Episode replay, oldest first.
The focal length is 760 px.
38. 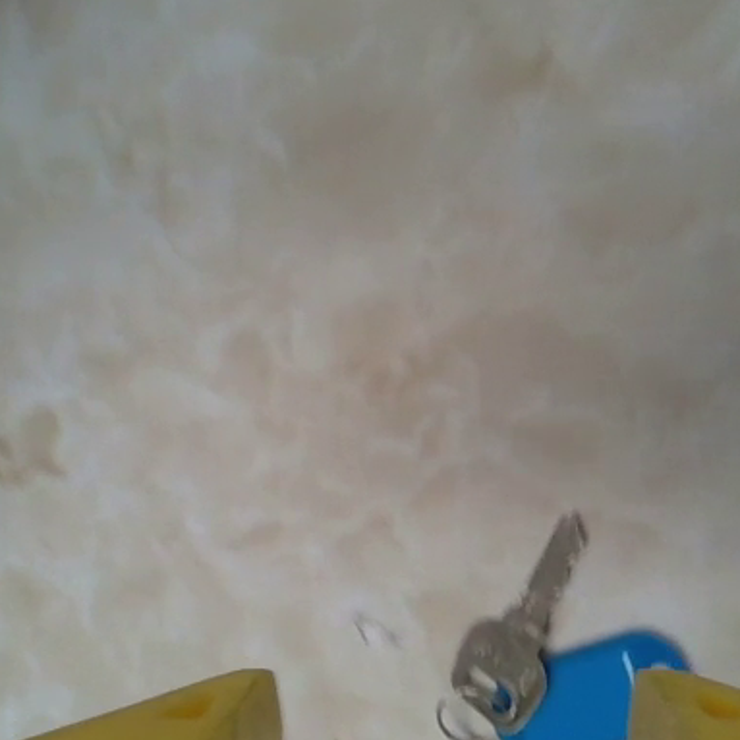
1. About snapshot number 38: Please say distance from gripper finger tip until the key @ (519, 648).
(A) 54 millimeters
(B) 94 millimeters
(B)
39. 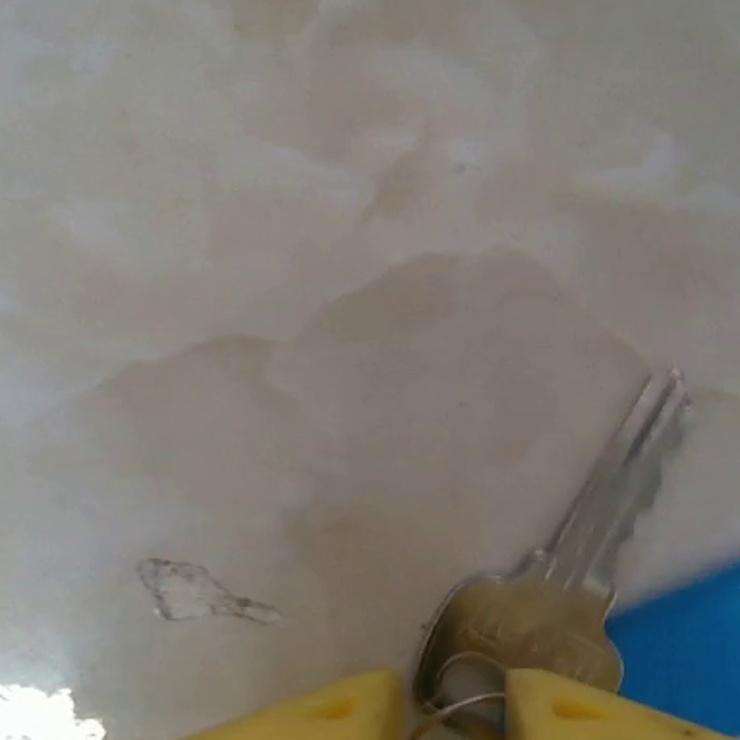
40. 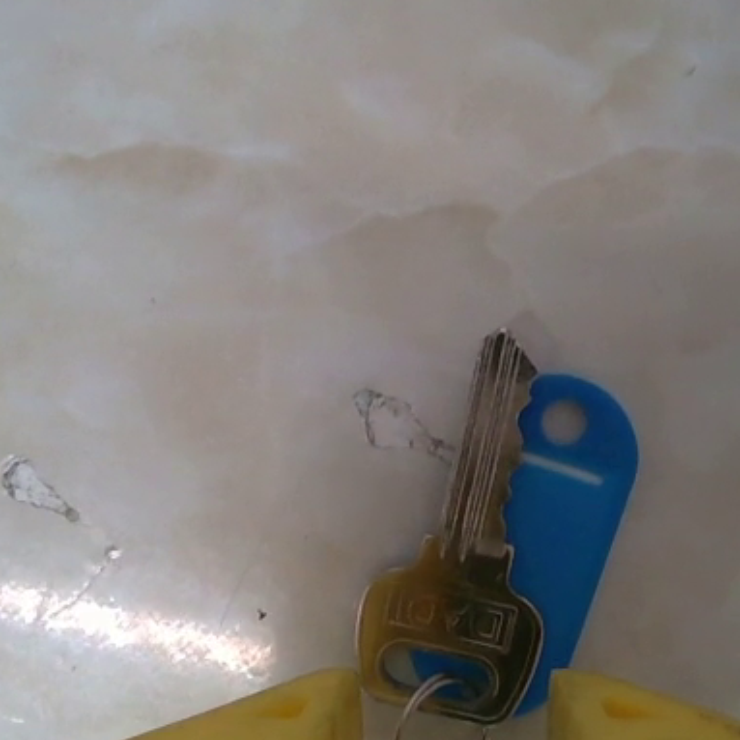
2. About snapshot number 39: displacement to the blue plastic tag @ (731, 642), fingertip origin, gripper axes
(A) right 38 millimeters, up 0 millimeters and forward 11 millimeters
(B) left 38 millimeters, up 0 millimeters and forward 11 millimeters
(A)
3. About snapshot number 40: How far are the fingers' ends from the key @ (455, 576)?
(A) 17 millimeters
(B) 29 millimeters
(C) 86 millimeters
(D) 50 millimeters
(A)
